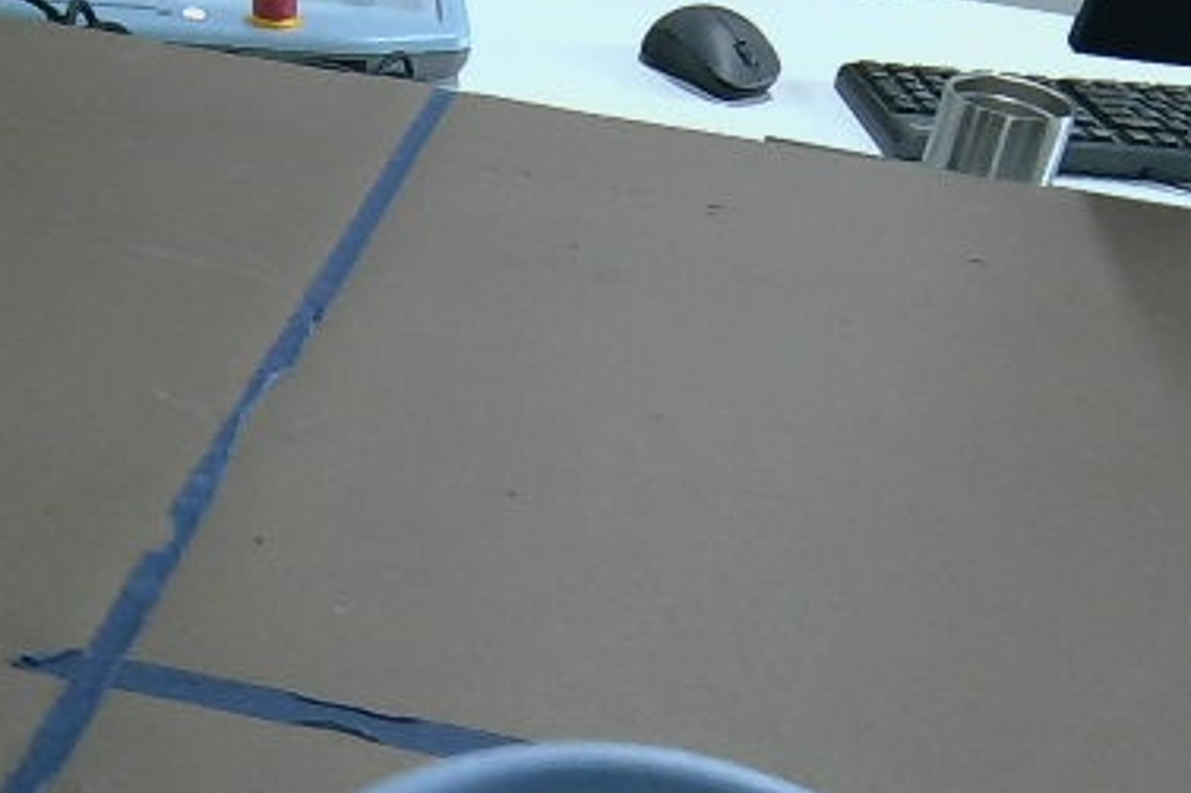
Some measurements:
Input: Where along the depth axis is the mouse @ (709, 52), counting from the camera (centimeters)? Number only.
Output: 96.4
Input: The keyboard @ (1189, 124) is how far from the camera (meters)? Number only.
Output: 0.945
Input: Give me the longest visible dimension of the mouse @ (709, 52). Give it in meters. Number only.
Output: 0.094
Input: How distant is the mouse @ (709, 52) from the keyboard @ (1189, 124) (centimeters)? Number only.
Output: 31.3
